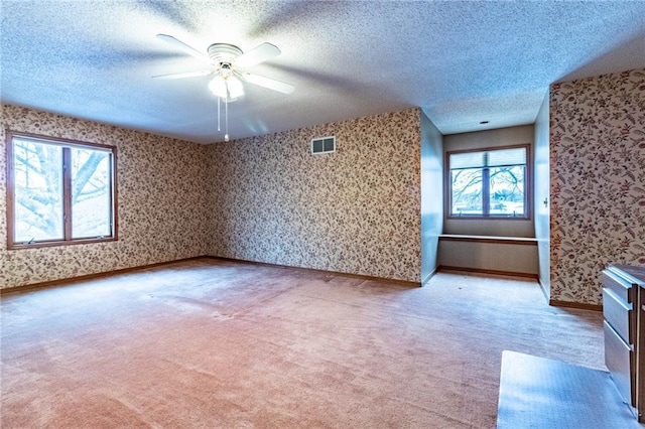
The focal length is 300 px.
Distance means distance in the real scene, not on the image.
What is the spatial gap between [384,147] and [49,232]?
16.9ft

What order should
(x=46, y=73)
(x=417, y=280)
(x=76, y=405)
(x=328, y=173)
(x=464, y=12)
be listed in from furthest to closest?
(x=328, y=173)
(x=417, y=280)
(x=46, y=73)
(x=464, y=12)
(x=76, y=405)

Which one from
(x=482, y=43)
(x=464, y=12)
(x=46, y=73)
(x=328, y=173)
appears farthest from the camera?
(x=328, y=173)

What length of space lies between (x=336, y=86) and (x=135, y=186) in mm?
4138

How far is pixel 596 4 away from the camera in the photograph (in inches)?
79.7

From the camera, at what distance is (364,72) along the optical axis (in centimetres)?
305

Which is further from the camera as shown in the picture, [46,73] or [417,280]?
[417,280]

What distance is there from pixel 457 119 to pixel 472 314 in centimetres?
312

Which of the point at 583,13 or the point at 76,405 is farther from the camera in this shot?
the point at 583,13

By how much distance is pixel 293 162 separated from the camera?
17.8 ft

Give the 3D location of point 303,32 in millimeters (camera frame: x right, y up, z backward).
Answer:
(-145, 1410, -2336)

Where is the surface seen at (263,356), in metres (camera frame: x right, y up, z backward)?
(-0.44, -1.07, -2.26)

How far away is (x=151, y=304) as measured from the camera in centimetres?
348

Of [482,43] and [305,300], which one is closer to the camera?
[482,43]

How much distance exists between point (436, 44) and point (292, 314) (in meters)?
2.83

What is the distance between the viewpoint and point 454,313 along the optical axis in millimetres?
3146

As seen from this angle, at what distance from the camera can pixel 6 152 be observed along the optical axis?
13.2ft

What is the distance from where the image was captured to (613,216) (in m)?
3.12

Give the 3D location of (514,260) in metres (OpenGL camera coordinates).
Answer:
(3.12, -0.74, -4.89)

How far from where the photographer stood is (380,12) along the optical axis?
209 cm

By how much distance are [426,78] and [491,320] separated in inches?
101

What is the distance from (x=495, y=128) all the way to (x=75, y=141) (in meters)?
6.94

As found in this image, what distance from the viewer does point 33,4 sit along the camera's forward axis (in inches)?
78.2
